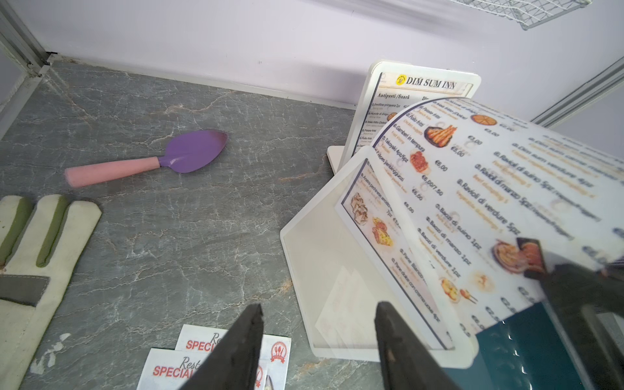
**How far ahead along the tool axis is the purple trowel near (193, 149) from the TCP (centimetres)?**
30.4 centimetres.

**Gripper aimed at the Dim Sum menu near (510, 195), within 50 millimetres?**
No.

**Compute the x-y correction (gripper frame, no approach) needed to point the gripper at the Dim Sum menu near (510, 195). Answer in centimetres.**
11.6 centimetres to the right, then 2.7 centimetres up.

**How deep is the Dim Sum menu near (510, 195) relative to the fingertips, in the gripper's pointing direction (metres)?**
0.053 metres.

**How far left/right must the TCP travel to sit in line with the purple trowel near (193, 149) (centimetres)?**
20.7 centimetres to the left.

